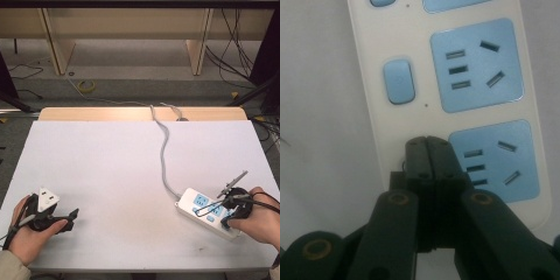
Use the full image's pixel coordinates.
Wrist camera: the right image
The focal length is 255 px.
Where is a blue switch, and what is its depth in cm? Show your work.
Position in the image: (399, 81)
Edge pixels: (394, 59), (402, 103)
Size in the image = sqrt((402 - 394)^2 + (103 - 59)^2) = 45 px
Physical size ≈ 1.8 cm
Distance = focal length * physical size / size in the image = 255 * 1.8 / 45 = 10.2 cm
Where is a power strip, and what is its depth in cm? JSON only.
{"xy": [460, 64], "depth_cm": 10.4}
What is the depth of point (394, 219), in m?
0.062
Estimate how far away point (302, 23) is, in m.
0.135
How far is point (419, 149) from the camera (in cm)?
9.7
